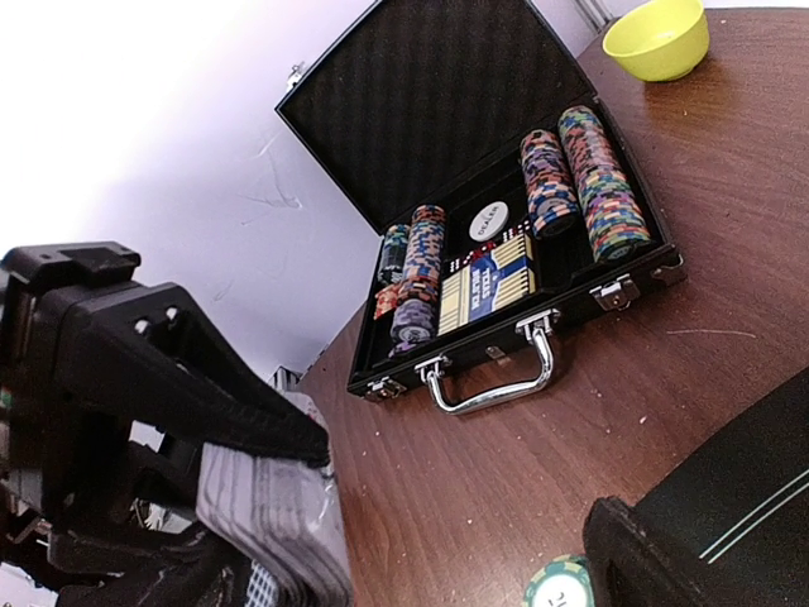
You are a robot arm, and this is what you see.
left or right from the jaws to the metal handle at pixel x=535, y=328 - Right
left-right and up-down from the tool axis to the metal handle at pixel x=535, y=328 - 7.9 cm right; 3.7 cm down
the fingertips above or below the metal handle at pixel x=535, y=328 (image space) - Below
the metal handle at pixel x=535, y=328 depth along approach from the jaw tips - 17.8 cm
